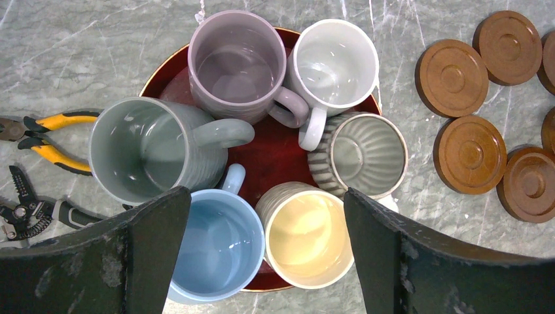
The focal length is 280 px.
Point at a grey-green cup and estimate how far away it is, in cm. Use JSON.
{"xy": [158, 144], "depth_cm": 31.1}
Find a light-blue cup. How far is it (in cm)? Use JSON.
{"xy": [222, 248], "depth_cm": 31.3}
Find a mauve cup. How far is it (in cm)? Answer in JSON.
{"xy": [235, 58], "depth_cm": 33.2}
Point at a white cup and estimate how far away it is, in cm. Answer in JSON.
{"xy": [332, 60], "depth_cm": 32.3}
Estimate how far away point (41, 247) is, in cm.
7.1
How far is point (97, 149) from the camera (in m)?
0.24
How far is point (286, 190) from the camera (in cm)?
29.1
